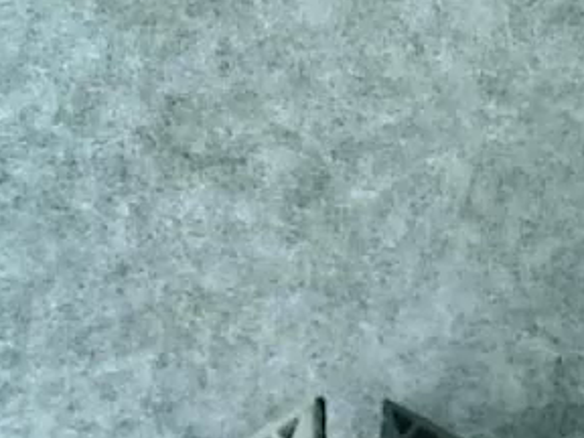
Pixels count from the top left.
1. Find the depth of pixel (317, 238).
A: 29 centimeters B: 4 centimeters C: 15 centimeters D: 7 centimeters
C
2. distance from camera to pixel (441, 390)?
A: 30 centimeters B: 14 centimeters
B
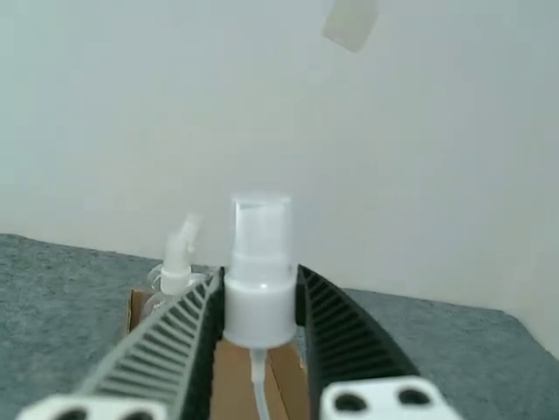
3. Find the depth of pixel (162, 169).
A: 54 centimeters B: 27 centimeters C: 109 centimeters
A
4. distance from camera to pixel (47, 146)?
A: 50 centimeters B: 80 centimeters C: 31 centimeters
A
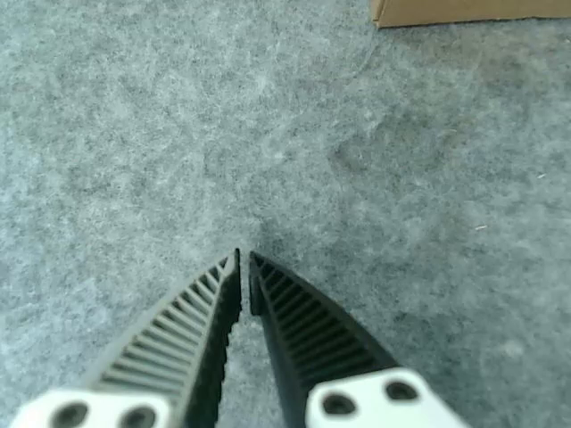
5. Find the depth of pixel (420, 153).
A: 17 centimeters B: 12 centimeters C: 8 centimeters D: 26 centimeters
A
6. distance from camera to pixel (384, 168)?
A: 17 centimeters B: 8 centimeters
A
